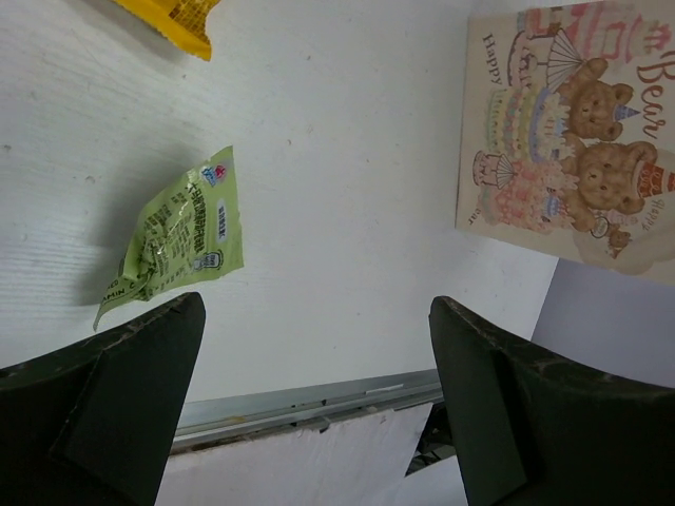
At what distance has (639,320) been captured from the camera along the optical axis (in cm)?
71.9

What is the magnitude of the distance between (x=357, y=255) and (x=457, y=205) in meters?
0.159

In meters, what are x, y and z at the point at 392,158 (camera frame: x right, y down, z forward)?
(0.054, -0.085, 0.356)

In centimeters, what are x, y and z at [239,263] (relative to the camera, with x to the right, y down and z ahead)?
(-5.9, 0.4, 27.4)

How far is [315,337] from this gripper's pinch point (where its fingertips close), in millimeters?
209

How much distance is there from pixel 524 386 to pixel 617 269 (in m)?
0.348

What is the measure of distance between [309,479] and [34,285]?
0.313 meters

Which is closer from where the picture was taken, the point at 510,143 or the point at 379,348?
the point at 510,143

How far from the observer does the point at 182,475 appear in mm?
294

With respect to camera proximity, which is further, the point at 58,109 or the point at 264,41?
the point at 264,41

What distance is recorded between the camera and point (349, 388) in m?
0.412

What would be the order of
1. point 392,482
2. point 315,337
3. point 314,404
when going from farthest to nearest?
point 392,482
point 314,404
point 315,337

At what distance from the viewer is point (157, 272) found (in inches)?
7.91

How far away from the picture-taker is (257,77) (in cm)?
24.9

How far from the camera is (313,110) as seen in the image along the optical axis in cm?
28.4

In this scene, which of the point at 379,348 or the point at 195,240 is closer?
the point at 195,240

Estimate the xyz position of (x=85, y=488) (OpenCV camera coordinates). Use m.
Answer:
(-0.049, 0.047, 0.082)

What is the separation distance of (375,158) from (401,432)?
1.128 feet

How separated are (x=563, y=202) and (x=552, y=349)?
545 millimetres

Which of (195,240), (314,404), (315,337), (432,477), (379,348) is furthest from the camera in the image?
(432,477)

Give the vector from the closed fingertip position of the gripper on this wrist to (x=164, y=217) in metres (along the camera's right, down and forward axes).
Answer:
(-0.074, -0.036, 0.048)

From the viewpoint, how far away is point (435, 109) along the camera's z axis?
1.237 feet

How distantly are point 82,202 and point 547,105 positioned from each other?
356mm

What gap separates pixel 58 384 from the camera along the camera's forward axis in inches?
2.85

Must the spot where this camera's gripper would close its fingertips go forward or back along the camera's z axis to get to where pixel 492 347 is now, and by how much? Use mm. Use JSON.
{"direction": "back", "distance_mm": 55}

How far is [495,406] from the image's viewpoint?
0.298ft

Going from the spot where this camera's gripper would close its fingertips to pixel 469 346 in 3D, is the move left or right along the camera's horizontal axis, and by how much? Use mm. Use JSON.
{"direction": "right", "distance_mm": 42}
